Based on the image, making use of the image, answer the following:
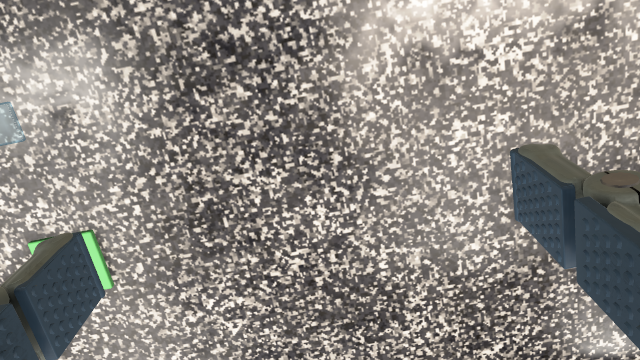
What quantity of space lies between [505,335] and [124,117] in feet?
1.580

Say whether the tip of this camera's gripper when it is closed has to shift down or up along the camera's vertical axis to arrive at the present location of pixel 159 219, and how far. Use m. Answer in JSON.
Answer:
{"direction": "down", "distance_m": 0.027}

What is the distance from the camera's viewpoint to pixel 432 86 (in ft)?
1.642

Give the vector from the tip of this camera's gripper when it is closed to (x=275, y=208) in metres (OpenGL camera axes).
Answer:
(-0.039, -0.015, -0.374)

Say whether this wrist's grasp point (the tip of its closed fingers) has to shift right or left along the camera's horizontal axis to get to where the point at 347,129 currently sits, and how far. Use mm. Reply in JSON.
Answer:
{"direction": "right", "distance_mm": 34}

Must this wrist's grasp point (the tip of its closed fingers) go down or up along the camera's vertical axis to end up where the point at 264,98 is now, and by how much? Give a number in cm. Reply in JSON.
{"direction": "up", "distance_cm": 9.3}

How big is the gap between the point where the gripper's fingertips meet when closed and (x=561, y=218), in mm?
78

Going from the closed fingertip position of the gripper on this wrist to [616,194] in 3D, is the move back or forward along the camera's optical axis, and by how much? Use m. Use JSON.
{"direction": "back", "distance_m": 0.050}

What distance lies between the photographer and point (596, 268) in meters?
0.119

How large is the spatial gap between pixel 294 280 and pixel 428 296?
0.151 meters

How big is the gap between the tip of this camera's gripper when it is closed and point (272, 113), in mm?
350

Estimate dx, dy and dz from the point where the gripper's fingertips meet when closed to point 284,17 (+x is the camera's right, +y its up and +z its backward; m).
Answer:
(-0.025, 0.163, -0.307)

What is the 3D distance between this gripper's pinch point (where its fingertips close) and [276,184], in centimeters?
36.7

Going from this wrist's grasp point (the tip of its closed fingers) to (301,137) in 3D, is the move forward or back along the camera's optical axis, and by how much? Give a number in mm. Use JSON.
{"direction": "forward", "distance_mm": 347}

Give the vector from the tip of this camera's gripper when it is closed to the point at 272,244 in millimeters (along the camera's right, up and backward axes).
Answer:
(-44, -55, -389)

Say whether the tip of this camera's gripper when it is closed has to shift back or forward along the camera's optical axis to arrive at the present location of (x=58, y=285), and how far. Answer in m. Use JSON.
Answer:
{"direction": "back", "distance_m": 0.019}

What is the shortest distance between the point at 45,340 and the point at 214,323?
0.468 m

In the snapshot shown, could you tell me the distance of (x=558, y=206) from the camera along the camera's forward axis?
134 mm

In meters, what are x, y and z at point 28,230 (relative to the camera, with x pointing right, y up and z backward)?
(-0.307, -0.053, -0.549)

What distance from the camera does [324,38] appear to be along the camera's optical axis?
48.4cm
